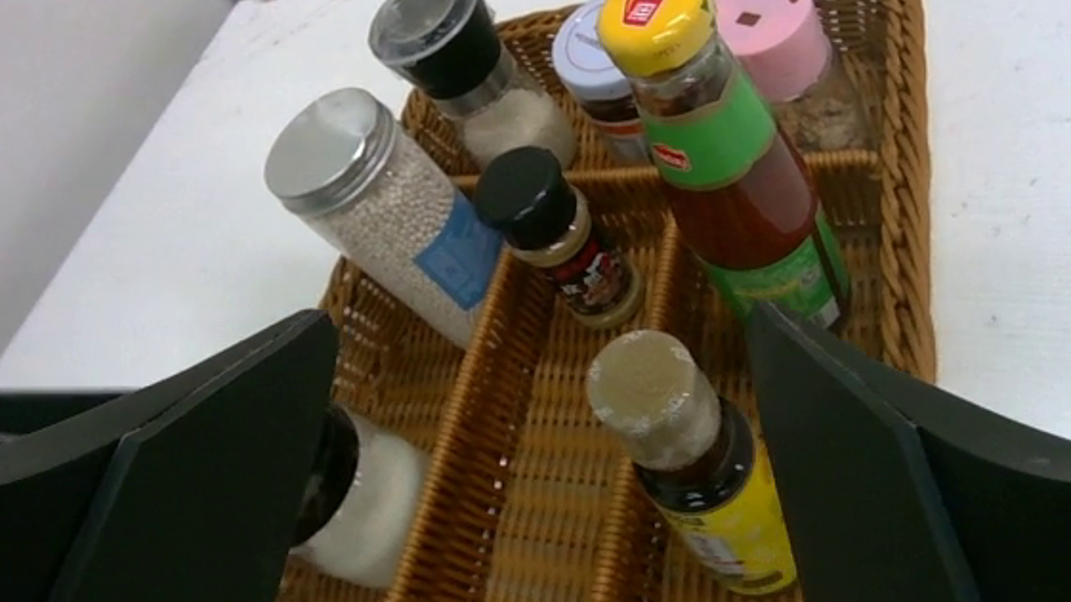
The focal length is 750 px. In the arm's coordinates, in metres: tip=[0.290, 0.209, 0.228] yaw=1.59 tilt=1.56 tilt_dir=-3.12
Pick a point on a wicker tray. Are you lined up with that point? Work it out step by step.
Wicker tray: at (543, 566)
Going straight down, the gripper lands at: (626, 415)
Offset right in the picture ≈ -0.098 m
Offset up in the picture ≈ 0.013 m, after correcting for the viewing angle (in raw pixels, the point is below the landing spot)
Picture right, in the arm's axes = (cos(yaw), sin(yaw)) = (cos(1.59), sin(1.59)) = (-0.019, 1.000)
Picture up, in the arm's axes = (-sin(yaw), cos(yaw)) = (-1.000, -0.019)
Move = offset right × picture right + offset up × picture up = -0.098 × (-0.019, 1.000) + 0.013 × (-1.000, -0.019) = (-0.011, -0.098) m
Goal = tip + move = (0.290, 0.209) + (-0.011, -0.098) = (0.279, 0.111) m
Length of the move = √((-0.011)² + (-0.098)²) = 0.099 m
Lined up (within 0.02 m)? 0.099 ≥ 0.02, so no
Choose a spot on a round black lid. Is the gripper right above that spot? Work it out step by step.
Round black lid: at (525, 199)
Going straight down, the gripper lands at: (626, 415)
Offset right in the picture ≈ -0.052 m
Offset up in the picture ≈ 0.121 m
Picture right, in the arm's axes = (cos(yaw), sin(yaw)) = (cos(1.59), sin(1.59)) = (-0.019, 1.000)
Picture up, in the arm's axes = (-sin(yaw), cos(yaw)) = (-1.000, -0.019)
Move = offset right × picture right + offset up × picture up = -0.052 × (-0.019, 1.000) + 0.121 × (-1.000, -0.019) = (-0.120, -0.054) m
Goal = tip + move = (0.290, 0.209) + (-0.120, -0.054) = (0.170, 0.155) m
Length of the move = √((-0.120)² + (-0.054)²) = 0.132 m
Lined up (within 0.02 m)? 0.132 ≥ 0.02, so no
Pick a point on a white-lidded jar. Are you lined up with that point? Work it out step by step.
White-lidded jar: at (342, 169)
Going straight down, the gripper lands at: (626, 415)
Offset right in the picture ≈ -0.110 m
Offset up in the picture ≈ 0.124 m
Picture right, in the arm's axes = (cos(yaw), sin(yaw)) = (cos(1.59), sin(1.59)) = (-0.019, 1.000)
Picture up, in the arm's axes = (-sin(yaw), cos(yaw)) = (-1.000, -0.019)
Move = offset right × picture right + offset up × picture up = -0.110 × (-0.019, 1.000) + 0.124 × (-1.000, -0.019) = (-0.122, -0.112) m
Goal = tip + move = (0.290, 0.209) + (-0.122, -0.112) = (0.168, 0.097) m
Length of the move = √((-0.122)² + (-0.112)²) = 0.166 m
Lined up (within 0.02 m)? 0.166 ≥ 0.02, so no
